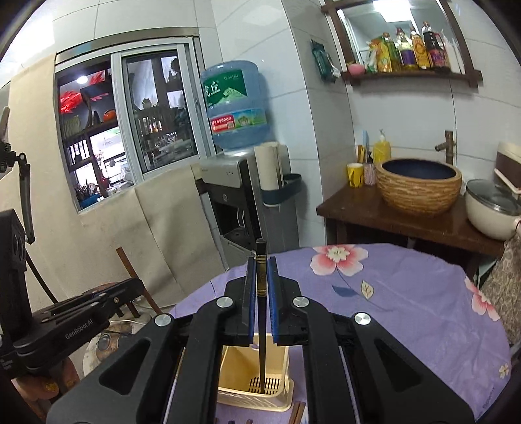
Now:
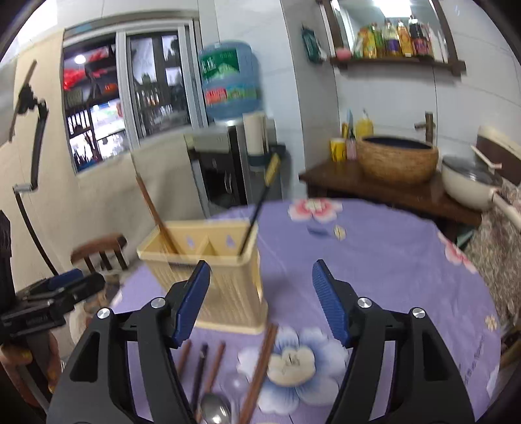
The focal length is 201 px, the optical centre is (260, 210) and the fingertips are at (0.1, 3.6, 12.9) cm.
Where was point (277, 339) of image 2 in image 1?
[303, 418]
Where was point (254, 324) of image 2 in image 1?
[281, 400]
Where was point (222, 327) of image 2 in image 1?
[248, 403]
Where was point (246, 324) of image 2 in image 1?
[272, 401]
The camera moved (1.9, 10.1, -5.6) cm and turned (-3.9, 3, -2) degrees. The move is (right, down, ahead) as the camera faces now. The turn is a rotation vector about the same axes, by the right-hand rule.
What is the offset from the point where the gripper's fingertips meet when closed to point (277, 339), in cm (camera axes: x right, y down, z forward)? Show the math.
In image 1: (303, 418)
Lens distortion: too large to triangulate
Estimated depth ≈ 24.3 cm
Right of the camera ≈ 2.5 cm
Down from the camera ≈ 18.4 cm
Offset = (right, down, depth) - fingertips = (2.5, 18.4, 24.3) - (0.1, 3.6, 12.9) = (2.4, 14.8, 11.4) cm
If I closed now, would that point be between the fingertips? no
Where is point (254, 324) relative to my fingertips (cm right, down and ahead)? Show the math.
In image 1: (281, 400)
Lens distortion: too large to triangulate
Estimated depth ≈ 24.9 cm
Right of the camera ≈ -0.7 cm
Down from the camera ≈ 15.9 cm
Offset = (right, down, depth) - fingertips = (-0.7, 15.9, 24.9) - (0.1, 3.6, 12.9) = (-0.8, 12.3, 12.0) cm
If I closed now, would that point be between the fingertips? no
